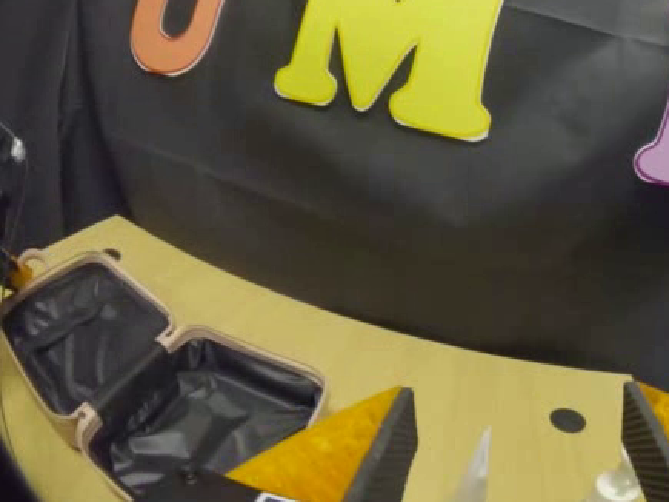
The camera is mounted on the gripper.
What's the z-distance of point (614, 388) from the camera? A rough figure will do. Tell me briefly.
Relative to the camera, point (614, 388) sits at a depth of 70cm.
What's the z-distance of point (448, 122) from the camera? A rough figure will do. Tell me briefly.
Relative to the camera, point (448, 122) sits at a depth of 69cm.
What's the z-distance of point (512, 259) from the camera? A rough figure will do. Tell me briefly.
Relative to the camera, point (512, 259) sits at a depth of 74cm.
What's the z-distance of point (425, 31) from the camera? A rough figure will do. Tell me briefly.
Relative to the camera, point (425, 31) sits at a depth of 66cm.
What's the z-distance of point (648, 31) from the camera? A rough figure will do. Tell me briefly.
Relative to the camera, point (648, 31) sits at a depth of 54cm.
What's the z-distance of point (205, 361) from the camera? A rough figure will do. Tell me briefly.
Relative to the camera, point (205, 361) sits at a depth of 68cm.
